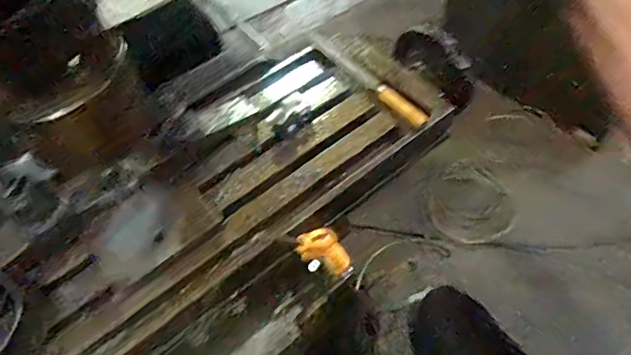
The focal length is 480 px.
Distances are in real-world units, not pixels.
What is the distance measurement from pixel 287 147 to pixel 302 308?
0.764 feet

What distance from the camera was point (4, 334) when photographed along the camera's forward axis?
0.460m

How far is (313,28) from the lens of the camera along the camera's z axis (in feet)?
7.023

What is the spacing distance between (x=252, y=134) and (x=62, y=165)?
21.4 cm

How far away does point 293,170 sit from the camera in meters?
0.600

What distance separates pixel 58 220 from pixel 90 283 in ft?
0.247

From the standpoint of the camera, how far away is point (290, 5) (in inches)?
81.26

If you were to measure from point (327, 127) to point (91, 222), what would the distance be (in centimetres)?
30.2

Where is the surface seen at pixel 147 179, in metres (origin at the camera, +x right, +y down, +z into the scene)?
(-0.192, 0.002, 0.548)

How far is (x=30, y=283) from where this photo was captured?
48.3cm

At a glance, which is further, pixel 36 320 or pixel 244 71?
pixel 244 71

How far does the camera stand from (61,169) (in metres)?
0.515

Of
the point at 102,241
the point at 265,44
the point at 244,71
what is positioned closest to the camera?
the point at 102,241

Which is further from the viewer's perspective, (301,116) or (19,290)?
(301,116)

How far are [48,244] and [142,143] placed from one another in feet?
0.473

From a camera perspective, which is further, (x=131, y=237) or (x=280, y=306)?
(x=280, y=306)

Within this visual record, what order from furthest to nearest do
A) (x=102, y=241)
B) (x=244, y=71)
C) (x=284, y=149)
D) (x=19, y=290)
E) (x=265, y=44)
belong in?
(x=265, y=44)
(x=244, y=71)
(x=284, y=149)
(x=102, y=241)
(x=19, y=290)

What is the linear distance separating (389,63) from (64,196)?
1.529 feet

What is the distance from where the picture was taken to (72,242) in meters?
0.511

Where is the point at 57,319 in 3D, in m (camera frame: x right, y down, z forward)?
(-0.263, 0.145, 0.489)

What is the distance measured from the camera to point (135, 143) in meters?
0.547

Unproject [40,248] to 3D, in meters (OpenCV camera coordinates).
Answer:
(-0.283, 0.073, 0.494)

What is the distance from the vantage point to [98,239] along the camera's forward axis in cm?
52.3
